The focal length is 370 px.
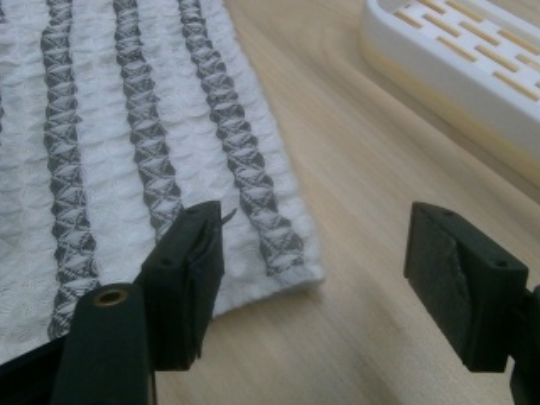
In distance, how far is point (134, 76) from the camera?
0.558 ft

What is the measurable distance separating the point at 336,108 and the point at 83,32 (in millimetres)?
134

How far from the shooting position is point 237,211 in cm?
12.9

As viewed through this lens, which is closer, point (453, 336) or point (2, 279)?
point (453, 336)

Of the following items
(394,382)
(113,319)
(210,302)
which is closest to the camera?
(113,319)

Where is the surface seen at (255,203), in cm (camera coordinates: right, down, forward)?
(-0.5, 0.0, 13.0)

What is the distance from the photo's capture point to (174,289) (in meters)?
0.07

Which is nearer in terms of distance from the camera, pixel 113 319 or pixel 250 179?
pixel 113 319

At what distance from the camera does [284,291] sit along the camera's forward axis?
11.0 cm

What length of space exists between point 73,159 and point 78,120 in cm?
2.0

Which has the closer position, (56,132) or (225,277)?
(225,277)

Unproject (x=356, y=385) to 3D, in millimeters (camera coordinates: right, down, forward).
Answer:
(26, 55, 110)

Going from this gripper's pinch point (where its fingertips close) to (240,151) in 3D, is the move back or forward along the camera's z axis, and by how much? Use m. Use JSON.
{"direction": "forward", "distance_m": 0.032}

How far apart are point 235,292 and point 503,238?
0.10 meters

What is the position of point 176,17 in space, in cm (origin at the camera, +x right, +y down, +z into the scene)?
(-4.9, -9.7, 19.3)

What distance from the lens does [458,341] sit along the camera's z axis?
75 millimetres

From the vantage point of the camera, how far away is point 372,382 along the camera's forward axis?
110 mm

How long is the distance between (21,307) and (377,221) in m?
0.12

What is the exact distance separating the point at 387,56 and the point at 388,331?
0.12 metres

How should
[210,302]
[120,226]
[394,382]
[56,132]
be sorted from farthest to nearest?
1. [56,132]
2. [120,226]
3. [394,382]
4. [210,302]

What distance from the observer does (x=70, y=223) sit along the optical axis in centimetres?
13.4

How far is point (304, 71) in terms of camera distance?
178 millimetres

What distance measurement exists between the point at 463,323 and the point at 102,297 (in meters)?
0.07

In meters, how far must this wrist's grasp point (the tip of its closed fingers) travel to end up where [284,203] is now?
0.02

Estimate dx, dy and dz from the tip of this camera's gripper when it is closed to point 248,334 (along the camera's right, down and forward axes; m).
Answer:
(-0.019, 0.036, 0.006)

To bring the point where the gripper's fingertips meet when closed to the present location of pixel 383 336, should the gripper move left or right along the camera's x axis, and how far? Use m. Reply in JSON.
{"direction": "right", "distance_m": 0.024}

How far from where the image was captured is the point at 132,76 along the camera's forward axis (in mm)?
170
